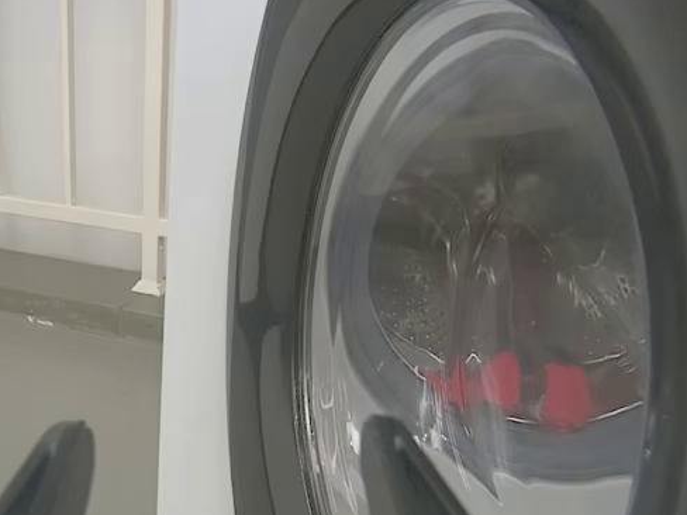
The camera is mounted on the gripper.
What is the depth value of the point at (x=62, y=341), in feet? 4.0
What is the distance between the camera and the point at (x=27, y=82), in feet? 4.2
distance from camera to the point at (x=193, y=479), in feet? 1.9
Determine the additional camera distance of the point at (x=69, y=344) over the point at (x=211, y=176). In feet, please. 2.3
Estimate the distance between the camera and the point at (x=76, y=365). In feet, please. 3.7
